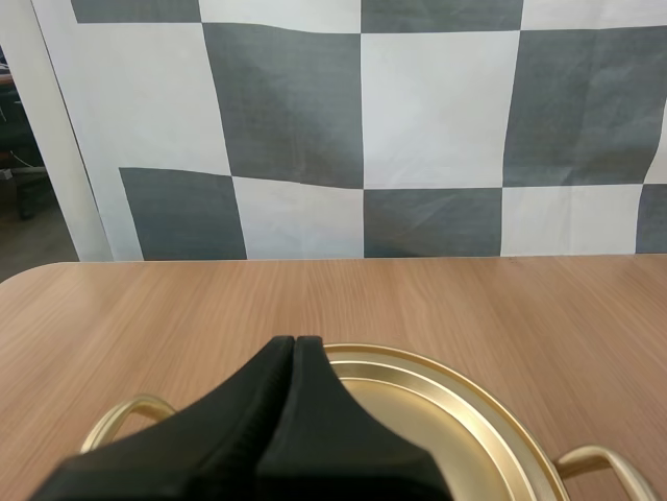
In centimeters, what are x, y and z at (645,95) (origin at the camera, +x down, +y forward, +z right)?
(-16.0, 41.6, 31.6)

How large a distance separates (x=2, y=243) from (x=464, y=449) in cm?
263.6

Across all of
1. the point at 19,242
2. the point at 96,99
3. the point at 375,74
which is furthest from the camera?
the point at 19,242

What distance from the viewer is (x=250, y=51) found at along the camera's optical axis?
1.347 ft

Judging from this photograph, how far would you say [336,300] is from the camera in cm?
39.7

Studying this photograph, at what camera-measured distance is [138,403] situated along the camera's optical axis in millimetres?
179

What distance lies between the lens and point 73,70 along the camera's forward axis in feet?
1.464

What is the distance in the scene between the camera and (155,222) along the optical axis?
1.777ft

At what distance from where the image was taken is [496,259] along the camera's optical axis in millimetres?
458

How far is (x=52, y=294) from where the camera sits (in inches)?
16.37

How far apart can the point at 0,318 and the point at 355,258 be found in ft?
1.170

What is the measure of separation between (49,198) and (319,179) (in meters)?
2.892

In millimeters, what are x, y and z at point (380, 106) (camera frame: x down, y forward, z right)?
(-151, 428, 42)

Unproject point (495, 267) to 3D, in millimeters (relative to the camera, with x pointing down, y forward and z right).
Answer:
(20, 444, 170)

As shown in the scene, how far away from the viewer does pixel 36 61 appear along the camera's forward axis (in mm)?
433

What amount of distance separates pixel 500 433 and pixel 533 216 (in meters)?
0.341

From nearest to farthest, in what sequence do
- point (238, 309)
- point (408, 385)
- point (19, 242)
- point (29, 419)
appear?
point (408, 385) → point (29, 419) → point (238, 309) → point (19, 242)

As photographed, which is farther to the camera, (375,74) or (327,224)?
(327,224)

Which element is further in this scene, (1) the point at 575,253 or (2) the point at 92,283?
(1) the point at 575,253

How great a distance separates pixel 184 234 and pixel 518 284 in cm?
41.4

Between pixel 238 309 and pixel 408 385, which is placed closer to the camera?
pixel 408 385

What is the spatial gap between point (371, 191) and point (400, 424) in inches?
11.66

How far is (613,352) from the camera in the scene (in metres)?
0.326
